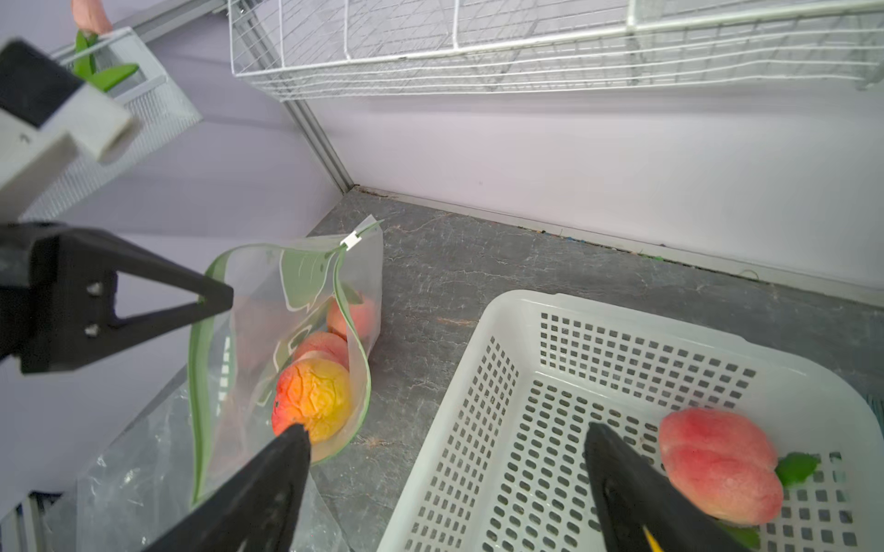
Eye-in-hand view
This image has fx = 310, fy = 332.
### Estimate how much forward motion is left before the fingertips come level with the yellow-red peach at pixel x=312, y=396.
118 millimetres

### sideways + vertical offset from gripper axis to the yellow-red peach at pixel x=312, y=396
108 millimetres left / 111 millimetres down

